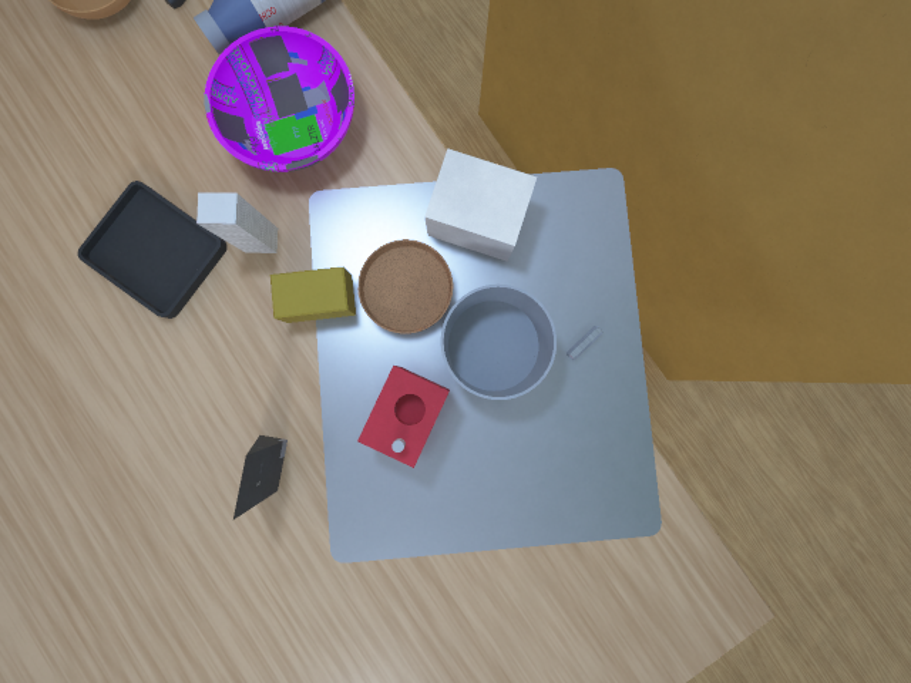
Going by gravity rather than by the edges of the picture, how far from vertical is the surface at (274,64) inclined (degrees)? 41
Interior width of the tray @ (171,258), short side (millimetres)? 77
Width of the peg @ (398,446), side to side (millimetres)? 9
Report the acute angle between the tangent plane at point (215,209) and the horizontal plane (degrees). 0
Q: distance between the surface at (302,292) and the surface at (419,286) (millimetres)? 96
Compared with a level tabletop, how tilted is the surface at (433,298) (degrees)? 0
